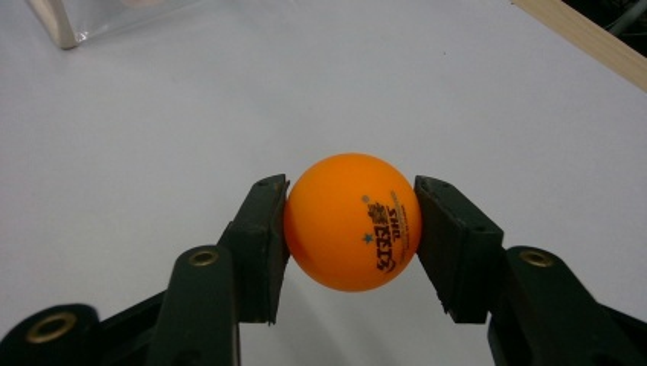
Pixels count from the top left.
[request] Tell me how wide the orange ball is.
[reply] 1.4 in
